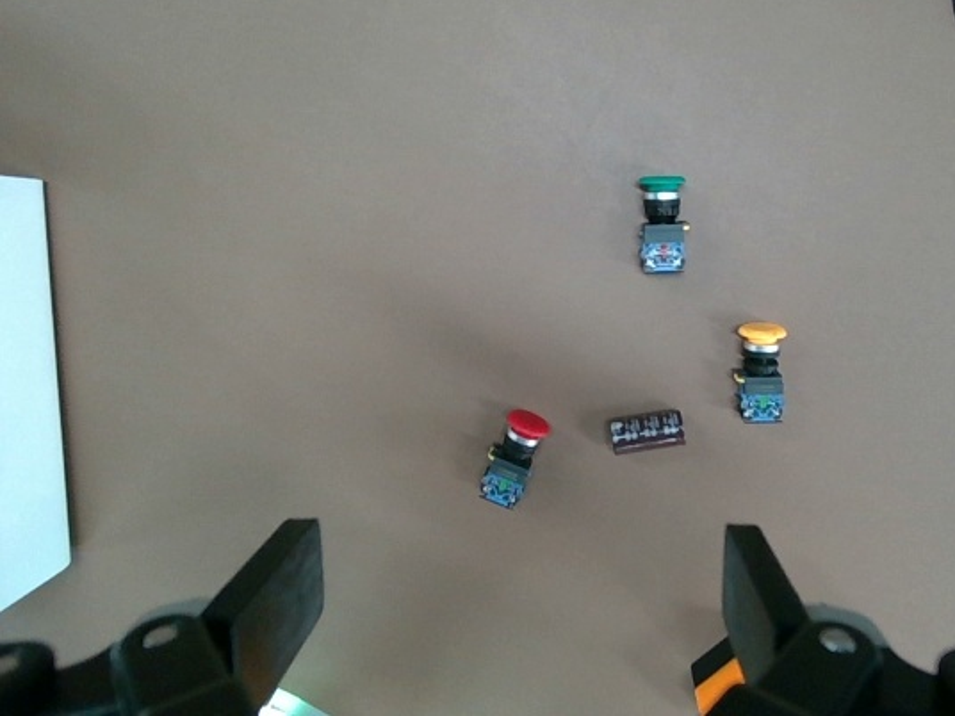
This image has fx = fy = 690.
20cm forward along the gripper axis — would that still leave it short of the red-capped button? Yes or no?
Answer: Yes.
Relative to the gripper, how far over to the left or right is the red-capped button? Report lengths in cm. Round it.
Answer: left by 3
